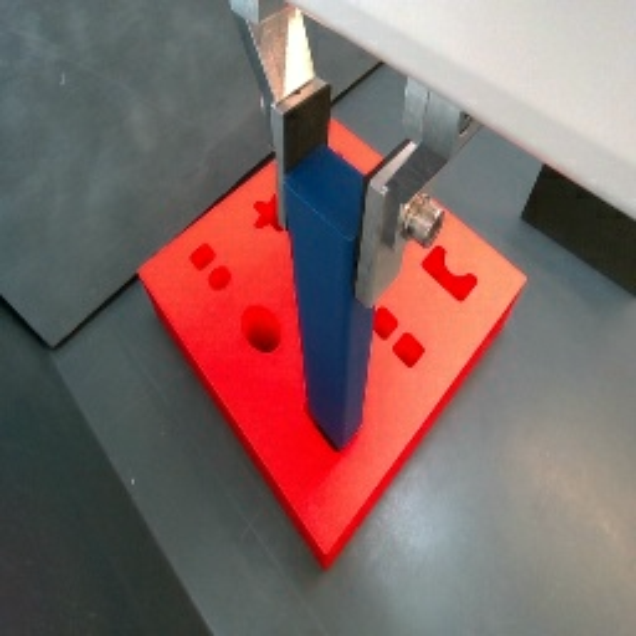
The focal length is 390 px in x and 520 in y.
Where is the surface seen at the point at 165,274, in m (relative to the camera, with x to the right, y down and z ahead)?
(-0.121, -0.029, 0.324)

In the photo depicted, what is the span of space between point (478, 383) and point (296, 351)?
15.9 centimetres

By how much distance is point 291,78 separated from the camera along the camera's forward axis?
0.136m

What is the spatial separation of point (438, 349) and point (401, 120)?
0.284 metres

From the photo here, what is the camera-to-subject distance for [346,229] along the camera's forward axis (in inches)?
5.07

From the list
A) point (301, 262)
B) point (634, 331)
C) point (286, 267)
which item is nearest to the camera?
point (301, 262)

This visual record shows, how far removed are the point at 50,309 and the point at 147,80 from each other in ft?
0.614

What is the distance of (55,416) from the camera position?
0.290 m

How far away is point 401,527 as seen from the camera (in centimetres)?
28.1

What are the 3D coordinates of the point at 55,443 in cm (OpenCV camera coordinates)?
(-17.5, 6.3, 26.5)

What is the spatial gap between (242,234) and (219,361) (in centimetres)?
9.6

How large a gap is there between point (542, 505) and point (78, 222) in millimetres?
426

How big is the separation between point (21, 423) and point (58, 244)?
5.80 inches

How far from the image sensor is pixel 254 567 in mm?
272

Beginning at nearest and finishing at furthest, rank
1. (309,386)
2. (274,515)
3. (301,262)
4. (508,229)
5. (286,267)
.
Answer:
(301,262) < (309,386) < (274,515) < (286,267) < (508,229)

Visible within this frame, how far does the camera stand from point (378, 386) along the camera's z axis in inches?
10.87

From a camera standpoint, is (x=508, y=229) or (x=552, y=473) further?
(x=508, y=229)

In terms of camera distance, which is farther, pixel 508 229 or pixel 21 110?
pixel 508 229

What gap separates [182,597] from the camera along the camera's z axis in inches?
10.22

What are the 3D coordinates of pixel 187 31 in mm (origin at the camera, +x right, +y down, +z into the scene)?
(-126, -223, 396)

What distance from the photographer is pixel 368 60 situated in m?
0.517

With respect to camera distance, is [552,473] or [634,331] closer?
[552,473]

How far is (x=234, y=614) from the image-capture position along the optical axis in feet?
0.854
